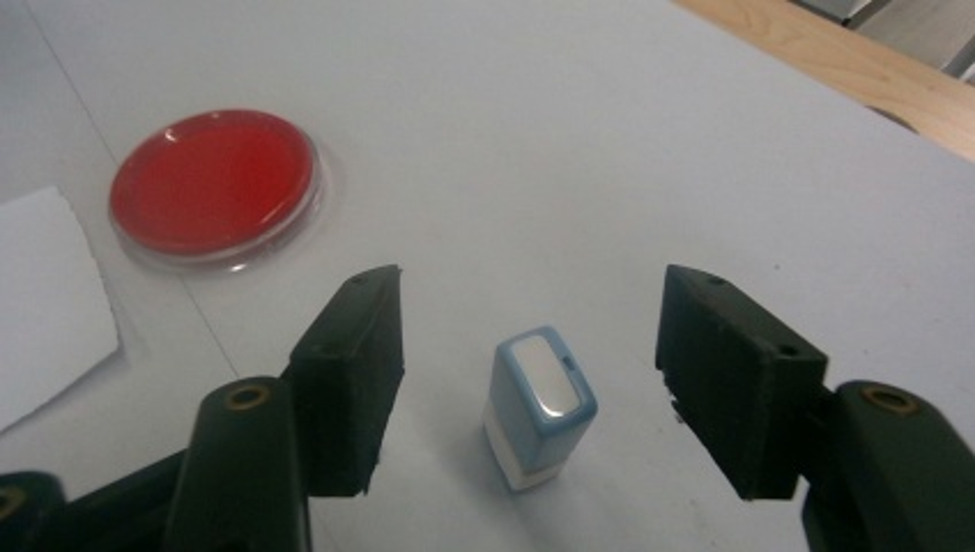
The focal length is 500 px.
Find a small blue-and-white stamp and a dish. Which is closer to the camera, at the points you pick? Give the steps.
Small blue-and-white stamp: at (541, 408), depth: about 10.0 cm
Dish: at (212, 182), depth: about 19.7 cm
Compare the depths: 10.0 < 19.7
Answer: small blue-and-white stamp
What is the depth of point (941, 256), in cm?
19.8
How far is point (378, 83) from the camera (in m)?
0.252
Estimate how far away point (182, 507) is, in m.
0.050
